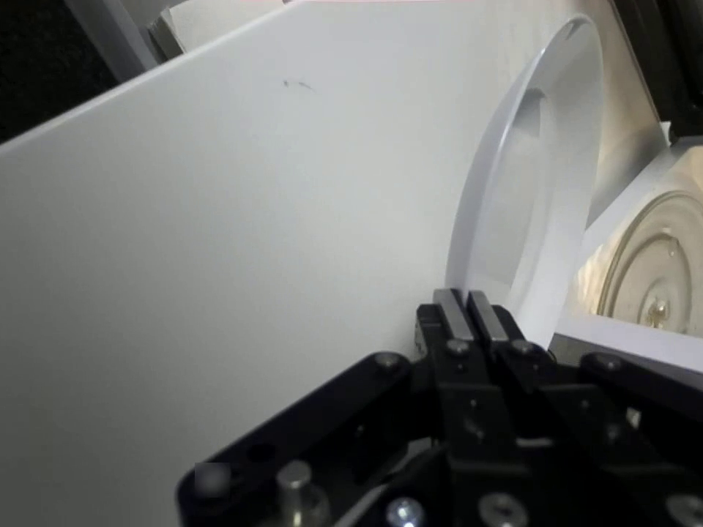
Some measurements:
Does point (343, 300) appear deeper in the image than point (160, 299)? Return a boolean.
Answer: true
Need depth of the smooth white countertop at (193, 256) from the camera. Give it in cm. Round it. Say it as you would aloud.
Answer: twenty-nine centimetres
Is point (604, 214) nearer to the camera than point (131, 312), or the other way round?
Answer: point (131, 312)
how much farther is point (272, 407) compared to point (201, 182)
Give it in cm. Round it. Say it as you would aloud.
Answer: four centimetres
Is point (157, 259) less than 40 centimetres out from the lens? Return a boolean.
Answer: true
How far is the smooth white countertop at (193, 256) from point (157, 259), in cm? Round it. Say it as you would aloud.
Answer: two centimetres
